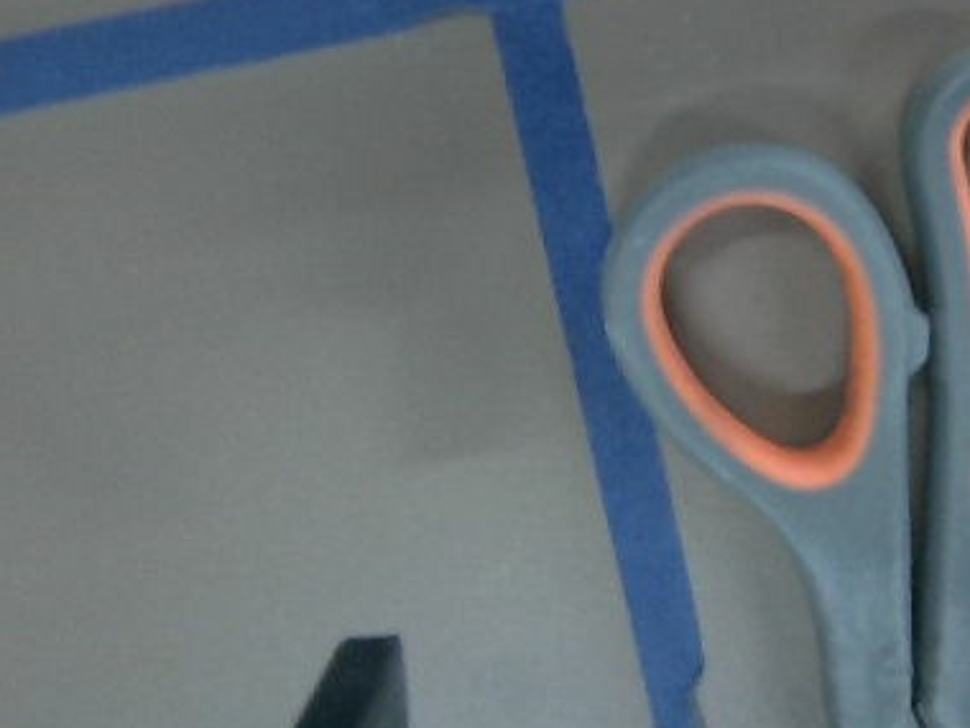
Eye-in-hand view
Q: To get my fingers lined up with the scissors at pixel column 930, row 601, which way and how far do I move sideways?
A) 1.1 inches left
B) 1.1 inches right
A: B
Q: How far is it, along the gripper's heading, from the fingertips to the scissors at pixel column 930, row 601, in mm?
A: 9 millimetres
